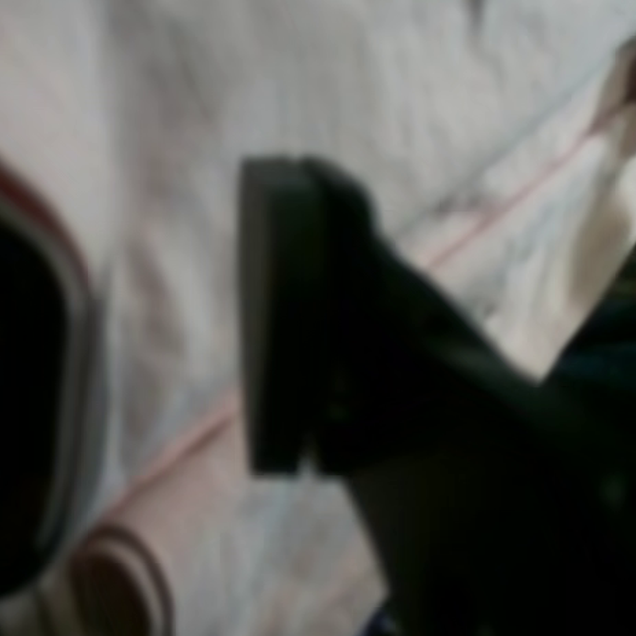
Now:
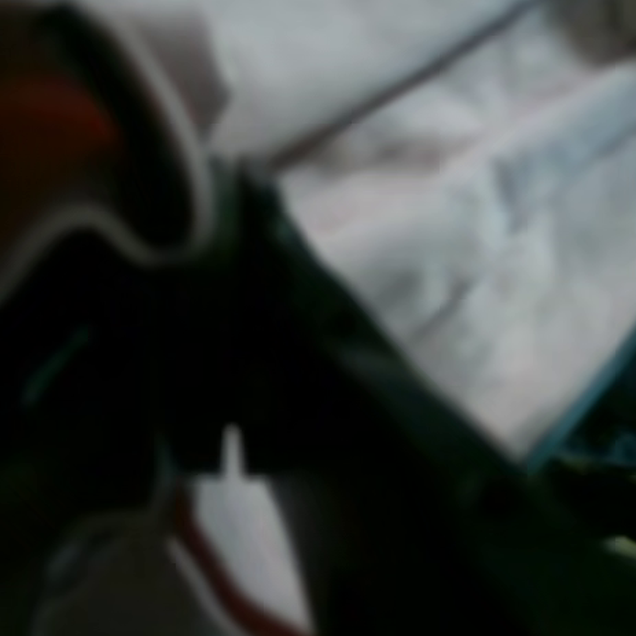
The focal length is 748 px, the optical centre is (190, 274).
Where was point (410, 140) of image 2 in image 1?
[486, 193]
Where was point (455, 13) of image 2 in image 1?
[537, 103]
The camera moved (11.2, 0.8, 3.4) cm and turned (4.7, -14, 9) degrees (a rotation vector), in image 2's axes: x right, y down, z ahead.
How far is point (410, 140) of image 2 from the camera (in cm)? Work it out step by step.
Match in image 1: (486, 193)
Lens distortion: small
With the camera's turn undone = (486, 193) rotated by (-4.7, 14, -9) degrees = (706, 181)
Parallax in x = 706 - 410 = 296 px
Pixels from centre = 706 - 190 = 516 px
Depth = (focal length * move right - pixels from centre * move ahead) / parallax = (748 * 11.2 - 516 * 3.4) / 296 = (8377.6 - 1754.4) / 296 = 6623.2 / 296 = 22.4 cm
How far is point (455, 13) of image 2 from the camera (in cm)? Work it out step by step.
Match in image 1: (537, 103)
Lens distortion: small
With the camera's turn undone = (537, 103) rotated by (-4.7, 14, -9) degrees = (749, 71)
Parallax in x = 749 - 455 = 294 px
Pixels from centre = 749 - 190 = 559 px
Depth = (focal length * move right - pixels from centre * move ahead) / parallax = (748 * 11.2 - 559 * 3.4) / 294 = (8377.6 - 1900.6) / 294 = 6477 / 294 = 22.0 cm
